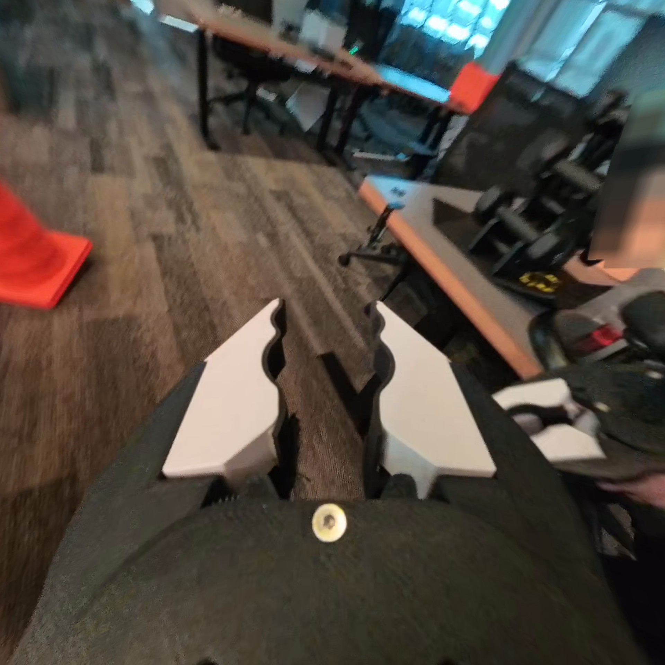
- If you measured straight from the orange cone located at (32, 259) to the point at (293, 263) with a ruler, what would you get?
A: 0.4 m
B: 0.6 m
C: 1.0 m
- C: 1.0 m
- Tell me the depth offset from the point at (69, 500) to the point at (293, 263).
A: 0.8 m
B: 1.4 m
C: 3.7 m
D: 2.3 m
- A: 0.8 m
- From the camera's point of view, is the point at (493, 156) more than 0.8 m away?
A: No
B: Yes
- B: Yes
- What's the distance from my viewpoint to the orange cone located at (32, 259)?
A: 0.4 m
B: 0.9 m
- B: 0.9 m
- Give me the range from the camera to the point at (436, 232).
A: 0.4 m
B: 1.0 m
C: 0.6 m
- C: 0.6 m
